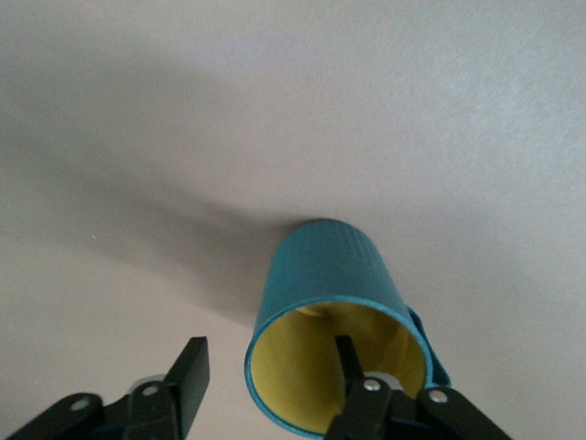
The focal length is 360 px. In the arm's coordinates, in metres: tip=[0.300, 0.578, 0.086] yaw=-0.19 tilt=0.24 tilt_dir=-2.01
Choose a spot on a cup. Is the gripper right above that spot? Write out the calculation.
Cup: pixel (330, 266)
Where the gripper would land: (286, 260)
Gap right in the picture: about 0.026 m
Gap up in the picture: about 0.033 m
Picture right, in the arm's axes = (cos(yaw), sin(yaw)) = (cos(-0.19), sin(-0.19)) = (0.982, -0.189)
Picture up, in the arm's axes = (-sin(yaw), cos(yaw)) = (0.189, 0.982)
Move = gap right * picture right + gap up * picture up = 0.026 * (0.982, -0.189) + 0.033 * (0.189, 0.982) = (0.032, 0.027) m
Target = tip + move = (0.300, 0.578) + (0.032, 0.027) = (0.332, 0.605) m
Distance to move = sqrt(0.032^2 + 0.027^2) = 0.042 m
Lined up (within 0.02 m)? 0.042 >= 0.02, so no
